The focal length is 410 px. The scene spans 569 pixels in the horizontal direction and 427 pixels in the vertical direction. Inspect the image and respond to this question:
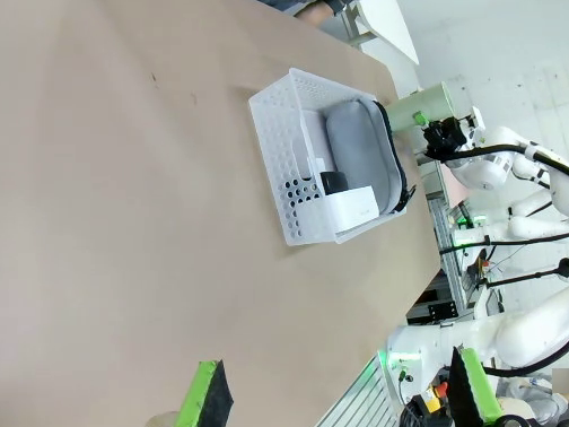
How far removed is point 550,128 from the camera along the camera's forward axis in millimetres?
2392

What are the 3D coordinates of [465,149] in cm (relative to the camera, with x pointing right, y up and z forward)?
(45.7, 16.7, 96.3)

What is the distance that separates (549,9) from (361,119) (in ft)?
8.69

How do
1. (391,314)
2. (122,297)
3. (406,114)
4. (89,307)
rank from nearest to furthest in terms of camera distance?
1. (89,307)
2. (122,297)
3. (391,314)
4. (406,114)

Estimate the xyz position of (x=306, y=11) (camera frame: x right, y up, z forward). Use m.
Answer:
(0.038, 0.389, 0.726)

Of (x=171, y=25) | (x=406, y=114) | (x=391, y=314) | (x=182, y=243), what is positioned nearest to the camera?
(x=182, y=243)

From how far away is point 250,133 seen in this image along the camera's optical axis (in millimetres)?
491

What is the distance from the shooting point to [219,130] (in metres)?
0.45

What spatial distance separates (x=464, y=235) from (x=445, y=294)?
40.2 centimetres

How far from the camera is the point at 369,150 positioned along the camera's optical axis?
2.067 ft

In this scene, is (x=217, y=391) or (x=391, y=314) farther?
(x=391, y=314)

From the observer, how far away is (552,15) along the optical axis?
2184mm

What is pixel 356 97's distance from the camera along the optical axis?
634 millimetres

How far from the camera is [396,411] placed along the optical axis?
97.0cm

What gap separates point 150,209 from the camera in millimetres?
349

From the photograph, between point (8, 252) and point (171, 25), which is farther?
point (171, 25)

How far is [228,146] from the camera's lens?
45.3 centimetres

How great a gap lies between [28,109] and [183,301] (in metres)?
0.21

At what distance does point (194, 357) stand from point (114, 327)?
0.09 m

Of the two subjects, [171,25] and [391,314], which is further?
[391,314]

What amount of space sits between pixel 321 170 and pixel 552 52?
2.66 meters

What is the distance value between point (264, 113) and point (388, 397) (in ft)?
2.63

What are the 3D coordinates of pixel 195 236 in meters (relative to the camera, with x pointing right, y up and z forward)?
(-0.085, -0.022, 0.386)
